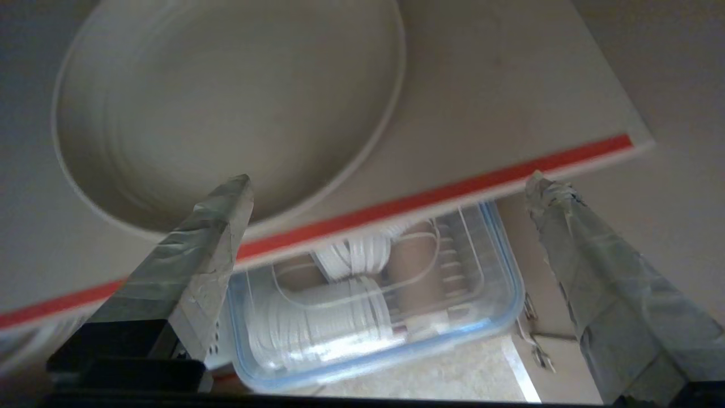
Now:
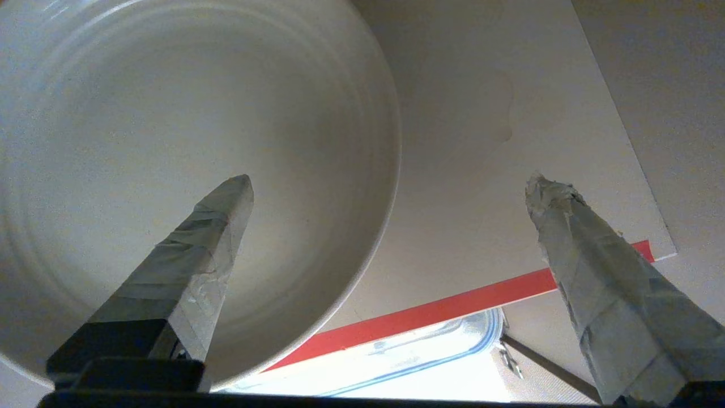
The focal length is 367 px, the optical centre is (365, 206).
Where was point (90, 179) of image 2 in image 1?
[165, 116]
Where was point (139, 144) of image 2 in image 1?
[203, 92]
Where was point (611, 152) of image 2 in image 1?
[586, 70]
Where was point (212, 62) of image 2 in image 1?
[261, 32]
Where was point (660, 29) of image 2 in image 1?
out of view
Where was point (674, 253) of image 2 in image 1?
[648, 143]
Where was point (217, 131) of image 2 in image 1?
[263, 80]
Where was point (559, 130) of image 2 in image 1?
[542, 59]
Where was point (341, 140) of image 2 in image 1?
[360, 77]
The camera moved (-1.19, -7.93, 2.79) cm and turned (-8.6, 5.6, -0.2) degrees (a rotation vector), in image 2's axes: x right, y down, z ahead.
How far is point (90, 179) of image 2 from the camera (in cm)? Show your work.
Match in image 1: (165, 116)
Lens distortion: small
Without the rotation = (165, 116) rotated by (8.6, -5.6, 0.2) degrees = (104, 46)
Disparity in y = 46 - 179 = -133 px
Pixels from centre = 46 - 206 = -160 px
Depth = (focal length * move down - pixels from centre * move ahead) / disparity = (367 * (-7.93) - (-160) * 2.79) / (-133) = (-2910.31 - (-446.4)) / (-133) = -2463.91 / (-133) = 18.5 cm
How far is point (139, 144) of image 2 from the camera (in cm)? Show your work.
Match in image 1: (203, 92)
Lens distortion: small
Without the rotation = (203, 92) rotated by (8.6, -5.6, 0.2) degrees = (146, 19)
Disparity in y = 19 - 144 = -125 px
Pixels from centre = 19 - 206 = -187 px
Depth = (focal length * move down - pixels from centre * move ahead) / disparity = (367 * (-7.93) - (-187) * 2.79) / (-125) = (-2910.31 - (-521.73)) / (-125) = -2388.58 / (-125) = 19.1 cm
